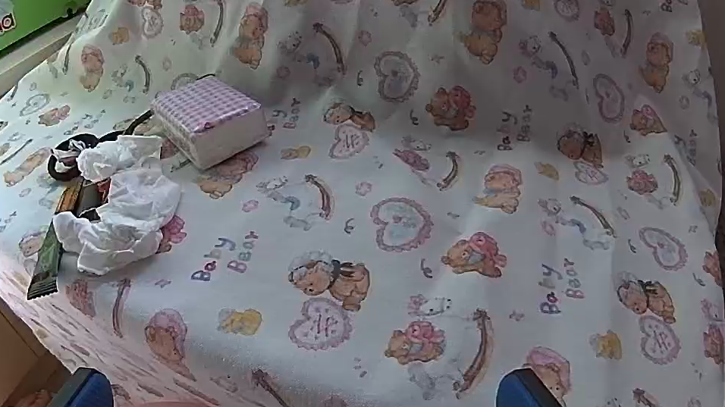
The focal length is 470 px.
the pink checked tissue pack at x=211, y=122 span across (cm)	6
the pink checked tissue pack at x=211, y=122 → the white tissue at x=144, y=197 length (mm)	65
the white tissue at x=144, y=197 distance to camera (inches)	9
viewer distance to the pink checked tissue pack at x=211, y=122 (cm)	27
